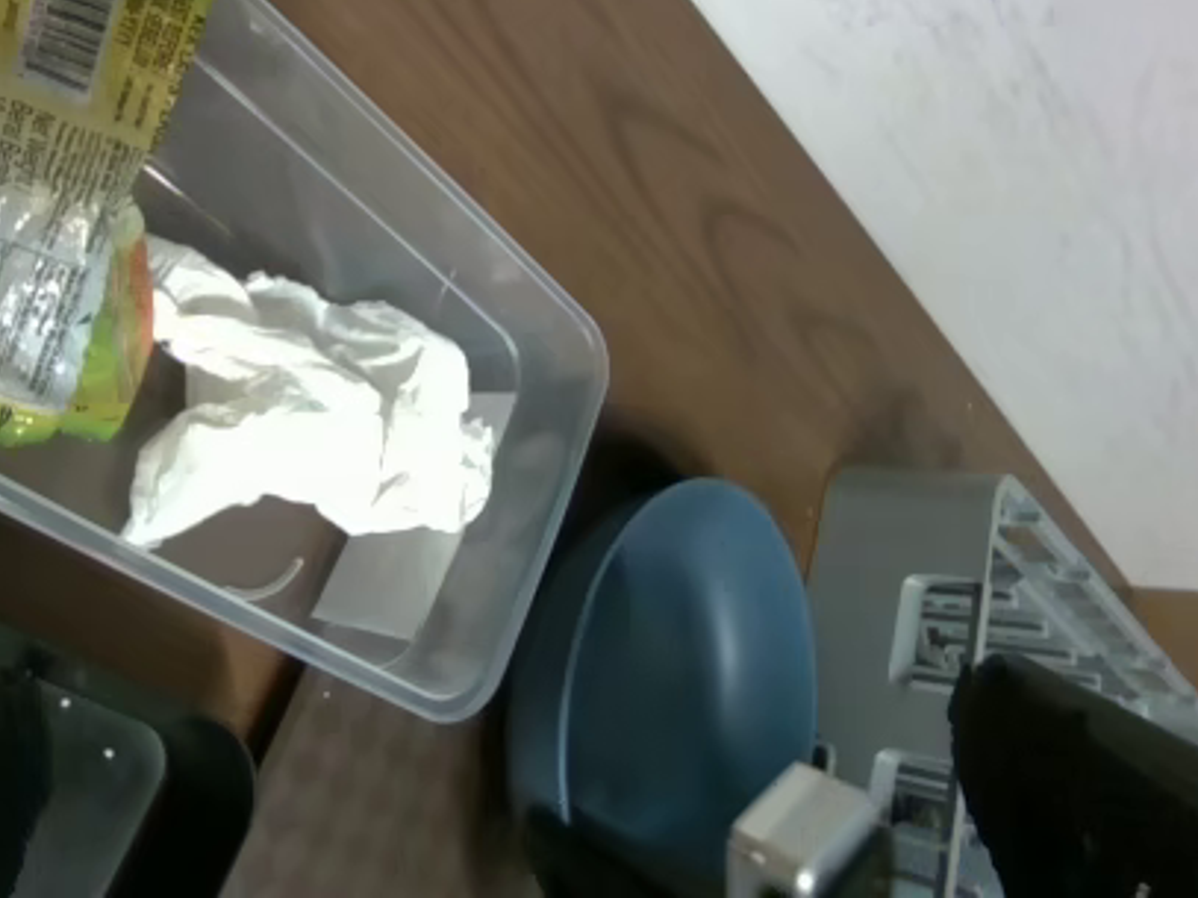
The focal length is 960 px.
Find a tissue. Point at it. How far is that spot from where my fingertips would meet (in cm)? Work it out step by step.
Where the fingertips would meet: at (485, 708), depth ≈ 9.5 cm
Tissue: at (322, 425), depth ≈ 28.5 cm
Ahead = object depth - fingertip depth = 28.5 - 9.5 = 19.0 cm
Right of the fingertips ≈ -5.0 cm
Down from the fingertips ≈ -1.7 cm
Distance = √(ahead² + right² + down²) = √(19.0² + (-5.0)² + (-1.7)²) = 19.7 cm
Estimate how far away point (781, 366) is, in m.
0.57
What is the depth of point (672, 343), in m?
0.50
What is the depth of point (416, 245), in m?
0.30
